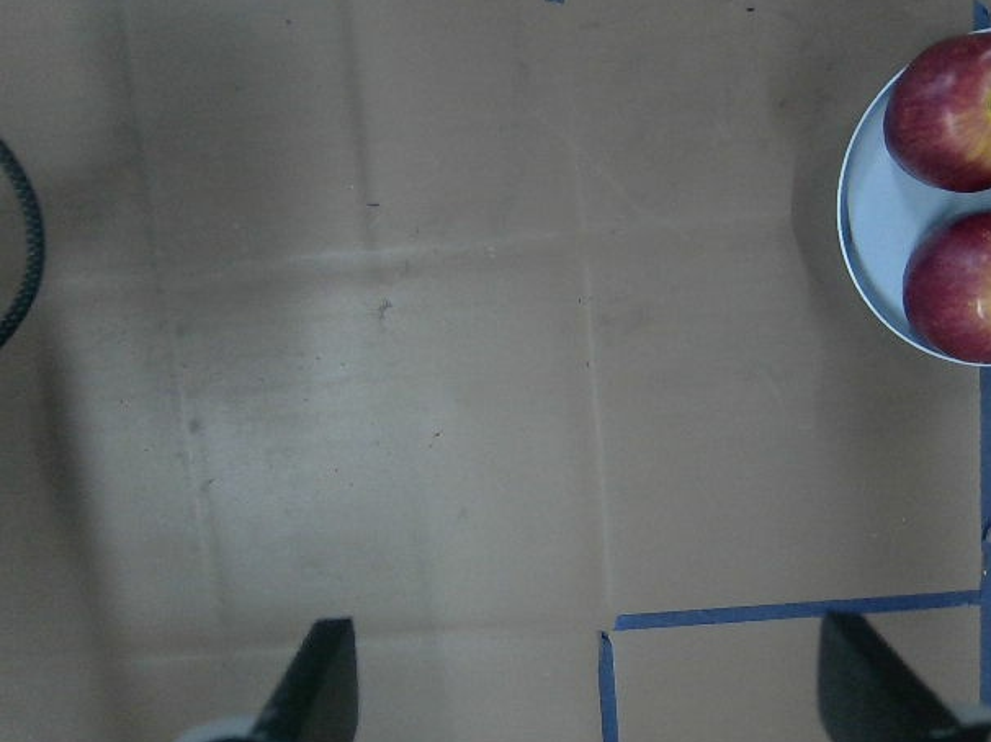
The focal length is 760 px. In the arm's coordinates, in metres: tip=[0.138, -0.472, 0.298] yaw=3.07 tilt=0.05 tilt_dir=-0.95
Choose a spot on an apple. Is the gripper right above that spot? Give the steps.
Apple: at (965, 123)
Going straight down, the gripper lands at: (566, 424)
Gap right in the picture ≈ 0.191 m
Gap up in the picture ≈ 0.154 m
Picture right, in the arm's axes = (cos(yaw), sin(yaw)) = (cos(3.07), sin(3.07)) = (-0.997, 0.072)
Picture up, in the arm's axes = (-sin(yaw), cos(yaw)) = (-0.072, -0.997)
Move = gap right * picture right + gap up * picture up = 0.191 * (-0.997, 0.072) + 0.154 * (-0.072, -0.997) = (-0.202, -0.140) m
Goal = tip + move = (0.138, -0.472) + (-0.202, -0.140) = (-0.064, -0.612) m
Distance to move = sqrt((-0.202)^2 + (-0.140)^2) = 0.246 m
Lined up (within 0.02 m)? 0.246 >= 0.02, so no
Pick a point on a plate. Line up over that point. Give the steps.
Plate: at (888, 211)
Going straight down, the gripper lands at: (566, 424)
Gap right in the picture ≈ 0.183 m
Gap up in the picture ≈ 0.121 m
Picture right, in the arm's axes = (cos(yaw), sin(yaw)) = (cos(3.07), sin(3.07)) = (-0.997, 0.072)
Picture up, in the arm's axes = (-sin(yaw), cos(yaw)) = (-0.072, -0.997)
Move = gap right * picture right + gap up * picture up = 0.183 * (-0.997, 0.072) + 0.121 * (-0.072, -0.997) = (-0.191, -0.107) m
Goal = tip + move = (0.138, -0.472) + (-0.191, -0.107) = (-0.053, -0.579) m
Distance to move = sqrt((-0.191)^2 + (-0.107)^2) = 0.219 m
Lined up already (within 0.02 m)? 0.219 >= 0.02, so no
